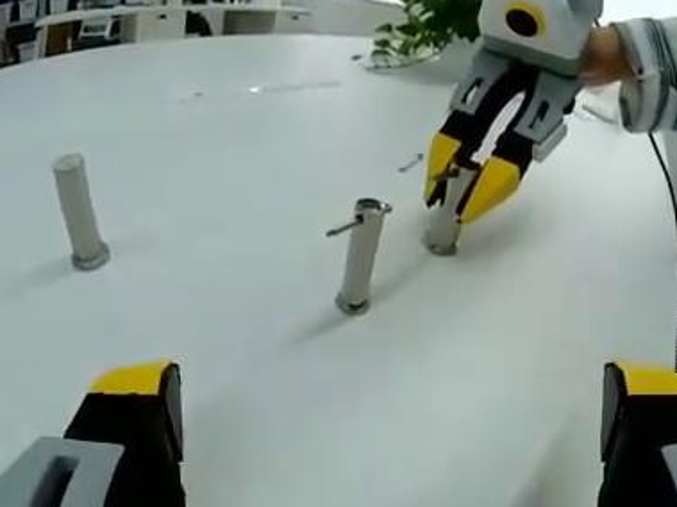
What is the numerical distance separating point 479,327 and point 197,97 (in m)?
0.446

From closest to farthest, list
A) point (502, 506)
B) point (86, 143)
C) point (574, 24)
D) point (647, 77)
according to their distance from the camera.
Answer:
1. point (502, 506)
2. point (574, 24)
3. point (647, 77)
4. point (86, 143)

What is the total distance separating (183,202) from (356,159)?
17.3cm

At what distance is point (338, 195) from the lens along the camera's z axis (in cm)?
29.8

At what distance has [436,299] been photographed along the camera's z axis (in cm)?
21.8

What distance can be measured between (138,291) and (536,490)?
8.55 inches

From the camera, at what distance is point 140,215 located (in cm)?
24.1

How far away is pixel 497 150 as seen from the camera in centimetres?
21.7

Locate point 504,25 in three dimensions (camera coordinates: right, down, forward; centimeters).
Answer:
(10.6, -14.7, 19.6)

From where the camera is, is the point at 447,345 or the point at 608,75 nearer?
the point at 447,345

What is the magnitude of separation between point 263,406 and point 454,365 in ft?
0.310

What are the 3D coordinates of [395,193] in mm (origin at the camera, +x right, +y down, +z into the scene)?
(48, -50, 314)

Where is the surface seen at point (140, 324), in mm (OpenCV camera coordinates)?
(-101, 38, 172)

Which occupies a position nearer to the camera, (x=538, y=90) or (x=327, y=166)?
(x=538, y=90)

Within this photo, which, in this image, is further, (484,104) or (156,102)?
(156,102)

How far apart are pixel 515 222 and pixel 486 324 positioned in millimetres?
138

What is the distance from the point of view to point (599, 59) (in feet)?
0.680

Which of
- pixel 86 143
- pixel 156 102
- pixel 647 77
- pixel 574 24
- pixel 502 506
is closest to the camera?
pixel 502 506

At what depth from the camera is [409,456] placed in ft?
0.458

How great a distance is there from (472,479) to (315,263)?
15.0 cm

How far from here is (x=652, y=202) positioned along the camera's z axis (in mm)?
403

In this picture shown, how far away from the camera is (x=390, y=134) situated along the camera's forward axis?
428 millimetres

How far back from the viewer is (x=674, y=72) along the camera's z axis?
191 mm
